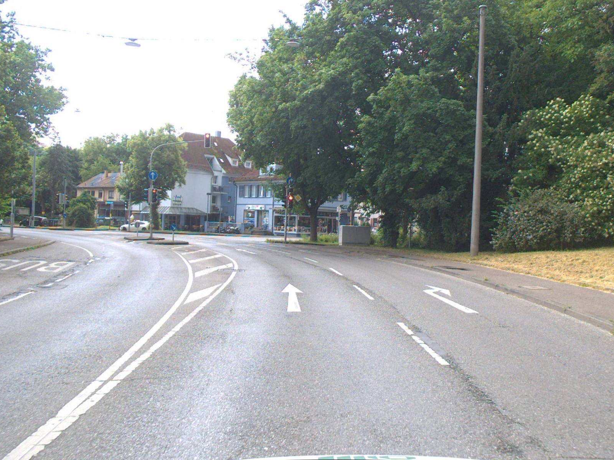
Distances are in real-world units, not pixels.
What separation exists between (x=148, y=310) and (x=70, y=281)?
5.99 metres

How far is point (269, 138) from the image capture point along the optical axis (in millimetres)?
34155

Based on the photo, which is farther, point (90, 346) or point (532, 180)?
point (532, 180)

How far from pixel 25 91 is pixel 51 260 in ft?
109

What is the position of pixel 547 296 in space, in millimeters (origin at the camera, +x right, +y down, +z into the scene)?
(4935, 1303, 12524)

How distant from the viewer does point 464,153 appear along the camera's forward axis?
2746 centimetres

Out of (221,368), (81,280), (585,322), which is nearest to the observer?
(221,368)

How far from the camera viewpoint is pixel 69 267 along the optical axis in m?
19.8

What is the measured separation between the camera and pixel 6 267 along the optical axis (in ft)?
60.7

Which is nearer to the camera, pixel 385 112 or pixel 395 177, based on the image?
pixel 395 177

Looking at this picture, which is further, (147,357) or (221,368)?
(147,357)

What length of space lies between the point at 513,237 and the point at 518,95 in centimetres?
786

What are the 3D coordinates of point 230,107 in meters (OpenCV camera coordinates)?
(-5.05, -7.73, 41.35)

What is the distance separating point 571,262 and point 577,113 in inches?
441

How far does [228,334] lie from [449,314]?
4.08 meters

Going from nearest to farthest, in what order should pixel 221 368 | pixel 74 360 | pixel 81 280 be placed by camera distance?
pixel 221 368, pixel 74 360, pixel 81 280

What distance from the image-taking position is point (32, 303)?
11705 millimetres

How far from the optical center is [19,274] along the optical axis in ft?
55.5

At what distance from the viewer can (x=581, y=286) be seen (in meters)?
14.4

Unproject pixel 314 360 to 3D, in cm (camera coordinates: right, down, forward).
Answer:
(8, 140, 700)

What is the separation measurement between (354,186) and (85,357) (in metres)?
24.1

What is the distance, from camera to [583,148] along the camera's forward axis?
25.4m

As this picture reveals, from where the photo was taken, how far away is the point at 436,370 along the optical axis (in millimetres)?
6552
